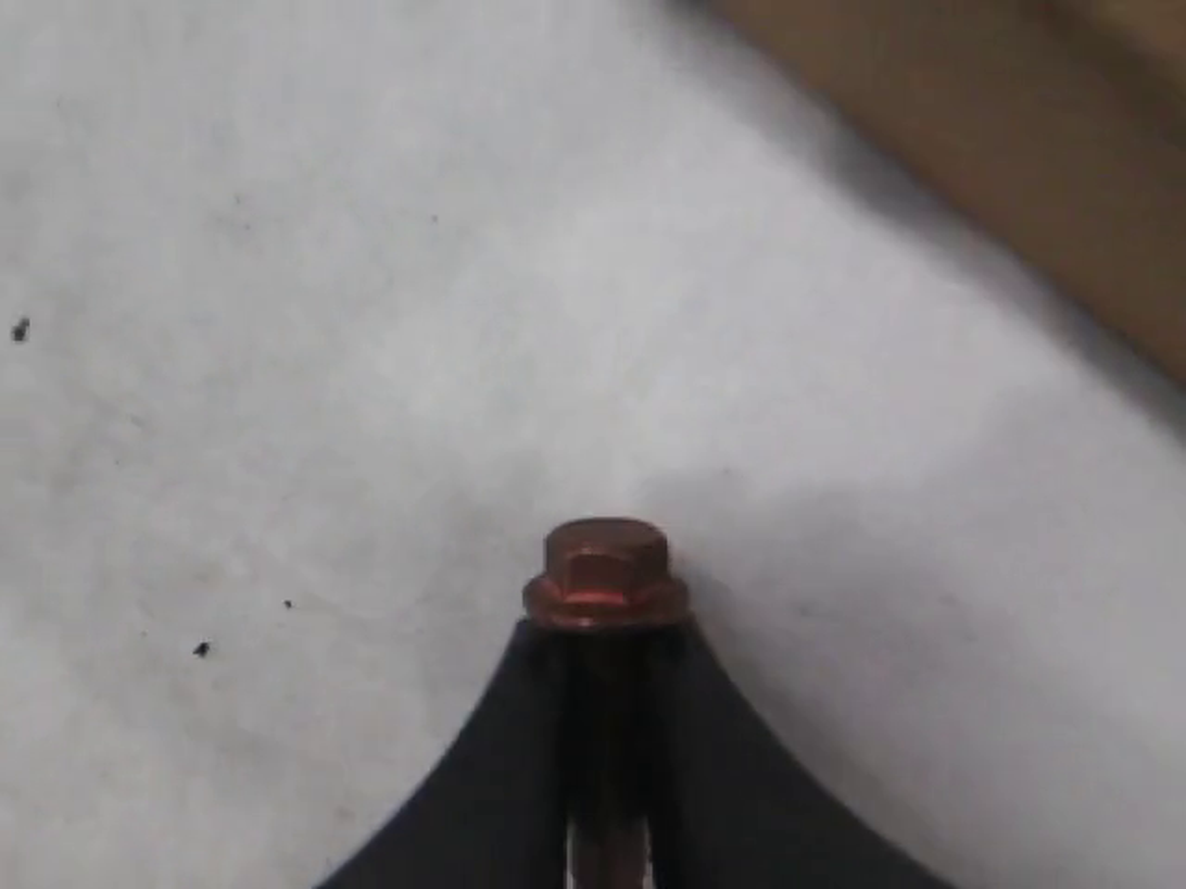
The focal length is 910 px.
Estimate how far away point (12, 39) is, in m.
0.12
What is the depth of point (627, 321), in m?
0.12
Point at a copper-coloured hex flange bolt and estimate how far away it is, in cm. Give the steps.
Location: (606, 578)
Endpoints: (542, 575), (671, 575)
Size in pixels = 671 - 542 = 129 px
Real size ≈ 1.5 cm
Distance = focal length · real size / size in pixels = 910 · 1.5 / 129 = 10.6 cm
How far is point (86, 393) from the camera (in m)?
0.12
